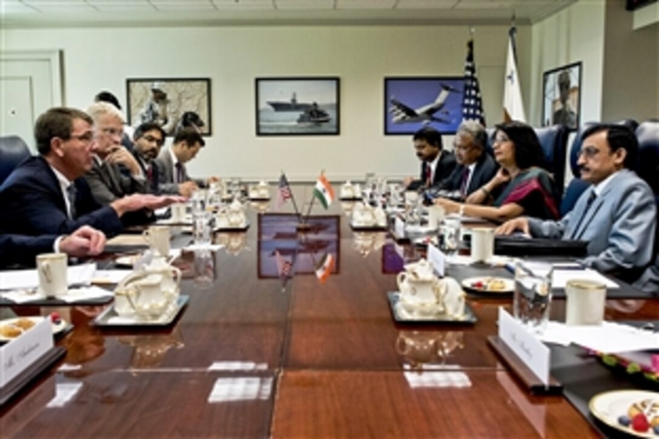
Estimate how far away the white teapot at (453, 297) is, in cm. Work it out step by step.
Edges: (449, 276), (456, 318)
Actual size ≈ 8.9 cm
Size in pixels = sqrt((456 - 449)^2 + (318 - 276)^2) = 43 px
Focal length ≈ 600 px
Depth = focal length * actual size / size in pixels = 600 * 8.9 / 43 = 124.2 cm
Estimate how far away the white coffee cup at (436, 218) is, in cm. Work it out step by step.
Edges: (436, 204), (436, 229)
Actual size ≈ 10.3 cm
Size in pixels = 229 - 204 = 25 px
Depth = focal length * actual size / size in pixels = 600 * 10.3 / 25 = 247.2 cm
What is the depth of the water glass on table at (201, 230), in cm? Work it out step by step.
Edges: (201, 211), (202, 245)
Actual size ≈ 12.6 cm
Size in pixels = sqrt((202 - 201)^2 + (245 - 211)^2) = 34 px
Depth = focal length * actual size / size in pixels = 600 * 12.6 / 34 = 222.4 cm
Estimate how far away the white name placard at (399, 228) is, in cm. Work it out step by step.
Edges: (398, 216), (398, 238)
Actual size ≈ 8.9 cm
Size in pixels = 238 - 216 = 22 px
Depth = focal length * actual size / size in pixels = 600 * 8.9 / 22 = 242.7 cm
